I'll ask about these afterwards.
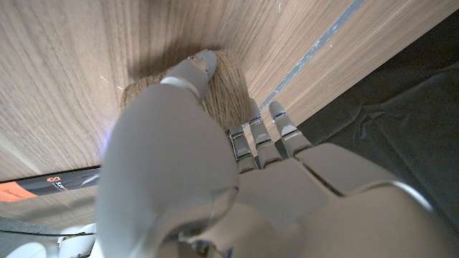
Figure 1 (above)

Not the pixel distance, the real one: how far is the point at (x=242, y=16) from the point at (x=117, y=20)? around 0.108 m
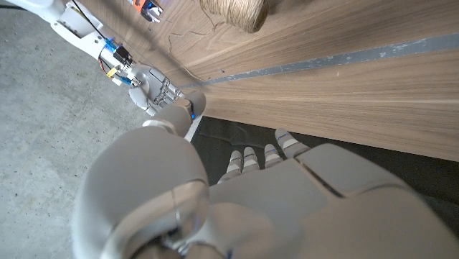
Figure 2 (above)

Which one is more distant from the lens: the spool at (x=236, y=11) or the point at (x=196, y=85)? the point at (x=196, y=85)
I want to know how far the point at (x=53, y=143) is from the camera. around 0.725 m
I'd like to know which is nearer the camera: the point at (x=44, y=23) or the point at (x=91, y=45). the point at (x=91, y=45)
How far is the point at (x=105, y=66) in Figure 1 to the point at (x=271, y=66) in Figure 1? around 0.201 m
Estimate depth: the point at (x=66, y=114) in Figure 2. around 0.735 m
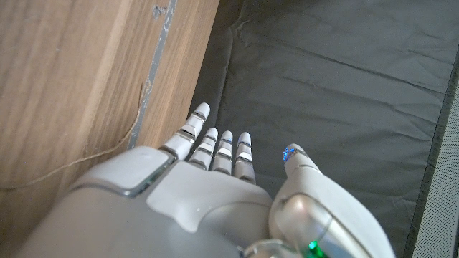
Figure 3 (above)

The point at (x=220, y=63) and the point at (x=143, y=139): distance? around 0.337 m
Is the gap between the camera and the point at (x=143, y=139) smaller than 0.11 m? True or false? false
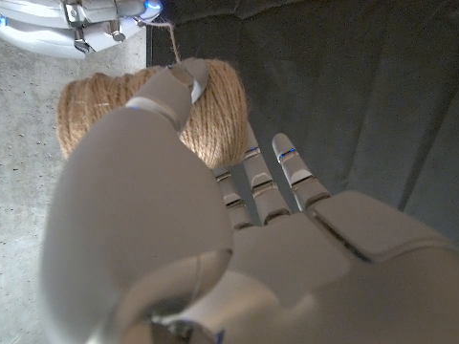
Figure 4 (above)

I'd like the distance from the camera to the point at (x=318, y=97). around 0.426 m
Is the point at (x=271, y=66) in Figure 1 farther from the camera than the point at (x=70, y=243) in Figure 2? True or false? false
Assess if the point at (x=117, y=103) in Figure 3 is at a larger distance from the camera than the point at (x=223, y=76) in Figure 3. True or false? false
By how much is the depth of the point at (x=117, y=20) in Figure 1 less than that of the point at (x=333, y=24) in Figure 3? 0.393 m
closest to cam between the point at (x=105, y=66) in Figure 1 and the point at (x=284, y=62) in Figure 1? the point at (x=105, y=66) in Figure 1
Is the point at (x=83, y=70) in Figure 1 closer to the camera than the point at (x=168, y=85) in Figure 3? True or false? true
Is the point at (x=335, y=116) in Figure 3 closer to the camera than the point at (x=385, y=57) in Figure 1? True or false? false
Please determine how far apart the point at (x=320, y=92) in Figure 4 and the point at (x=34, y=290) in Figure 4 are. around 1.065 m
